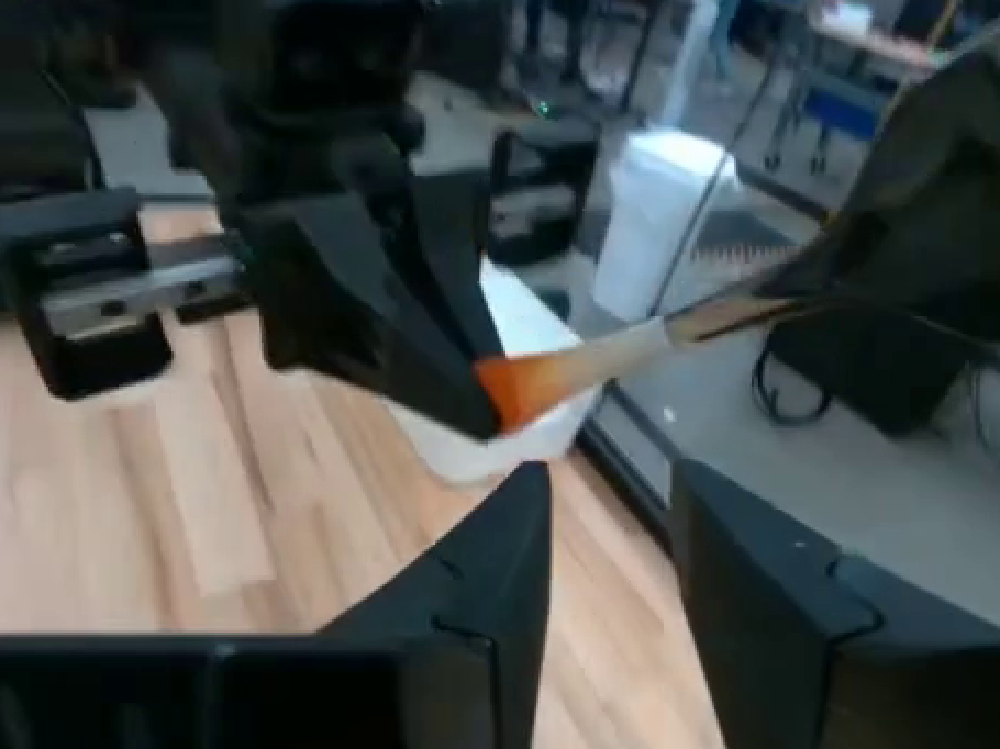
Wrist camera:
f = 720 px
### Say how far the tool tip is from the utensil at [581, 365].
0.055 meters

